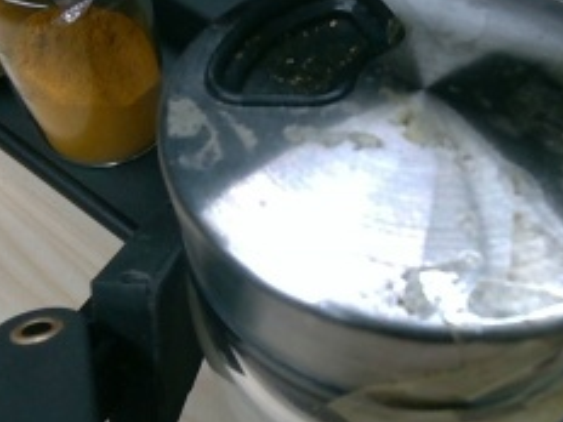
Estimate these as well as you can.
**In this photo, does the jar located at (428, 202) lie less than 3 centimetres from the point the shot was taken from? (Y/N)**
N

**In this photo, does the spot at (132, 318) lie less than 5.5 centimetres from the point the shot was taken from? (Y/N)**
N

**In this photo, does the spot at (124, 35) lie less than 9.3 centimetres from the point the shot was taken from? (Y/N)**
N

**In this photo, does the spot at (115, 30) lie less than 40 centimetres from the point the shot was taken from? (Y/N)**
Y

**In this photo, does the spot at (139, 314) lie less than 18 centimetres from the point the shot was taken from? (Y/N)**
Y

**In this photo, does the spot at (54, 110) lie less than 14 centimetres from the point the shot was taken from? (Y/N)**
N

